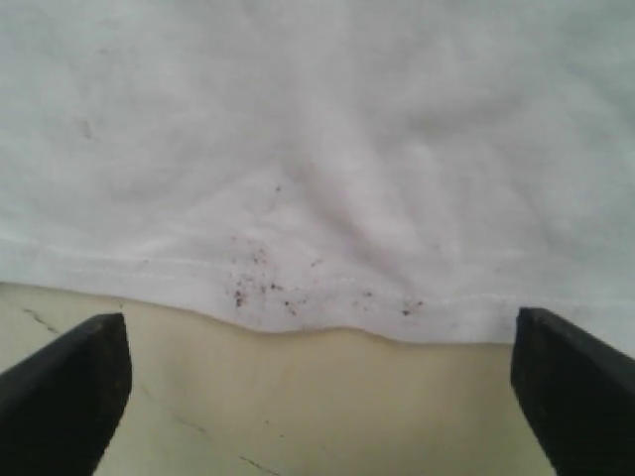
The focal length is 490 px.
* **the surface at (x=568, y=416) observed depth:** 97 millimetres
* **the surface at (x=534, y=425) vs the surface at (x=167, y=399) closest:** the surface at (x=534, y=425)
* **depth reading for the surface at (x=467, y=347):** 158 millimetres
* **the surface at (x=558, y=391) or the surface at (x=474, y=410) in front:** the surface at (x=558, y=391)
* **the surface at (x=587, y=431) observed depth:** 91 millimetres
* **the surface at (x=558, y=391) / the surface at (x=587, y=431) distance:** 11 millimetres
